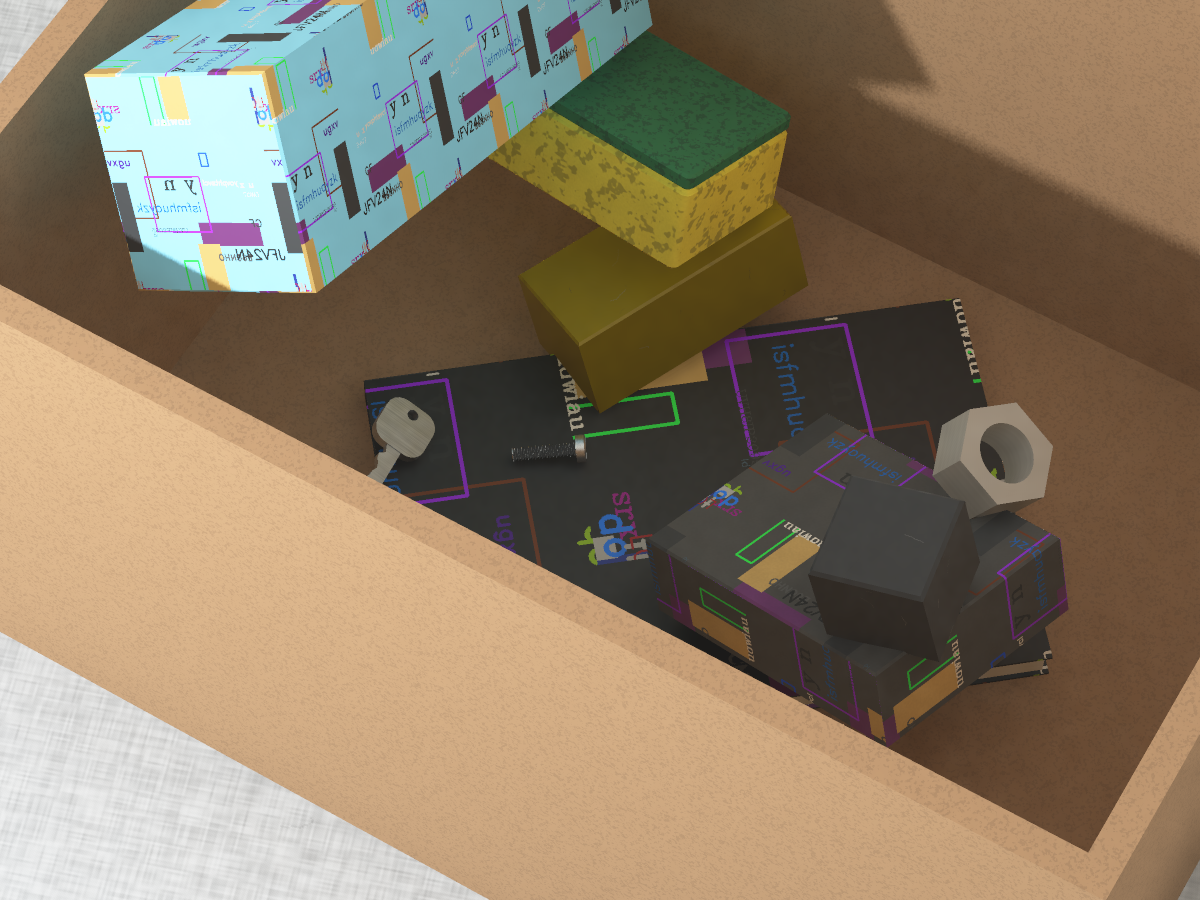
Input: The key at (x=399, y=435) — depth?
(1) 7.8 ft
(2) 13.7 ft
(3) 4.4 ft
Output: 3
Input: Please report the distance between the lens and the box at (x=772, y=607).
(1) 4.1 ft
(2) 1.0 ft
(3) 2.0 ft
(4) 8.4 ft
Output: 1
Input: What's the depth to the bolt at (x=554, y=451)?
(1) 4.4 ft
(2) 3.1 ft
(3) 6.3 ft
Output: 1
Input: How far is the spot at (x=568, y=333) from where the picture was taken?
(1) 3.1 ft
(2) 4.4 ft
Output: 2
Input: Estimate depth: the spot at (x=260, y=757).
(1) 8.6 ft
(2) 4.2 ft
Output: 2
